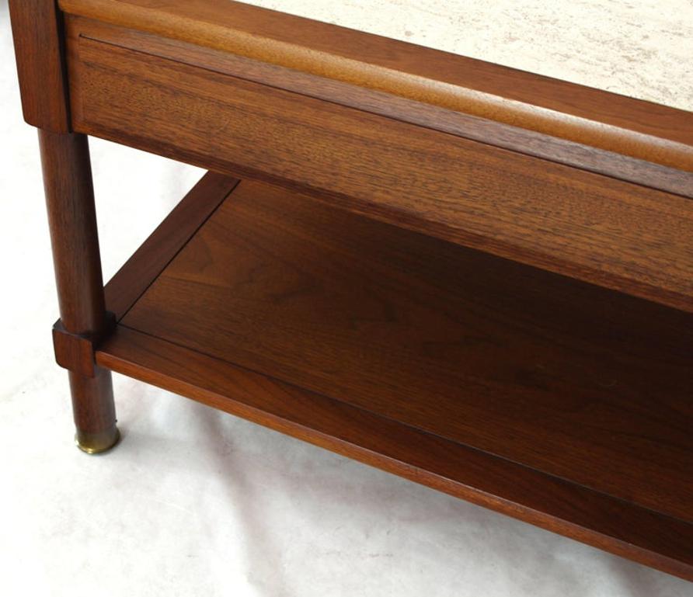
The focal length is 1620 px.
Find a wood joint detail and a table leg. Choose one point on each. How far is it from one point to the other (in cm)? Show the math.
Wood joint detail: at (79, 347), depth ~ 138.1 cm
Table leg: at (78, 275), depth ~ 133.7 cm
Difference in the image plane ~ 6.1 cm
Depth difference = 138.1 - 133.7 = 4.4 cm
Total distance = sqrt(difference in the image plane**2 + depth difference**2) = sqrt(6.1**2 + 4.4**2) = 7.5 cm
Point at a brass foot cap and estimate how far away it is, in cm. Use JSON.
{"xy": [97, 440], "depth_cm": 147.4}
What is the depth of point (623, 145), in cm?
108.2
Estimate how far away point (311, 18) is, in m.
1.13
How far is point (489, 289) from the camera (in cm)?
148.9
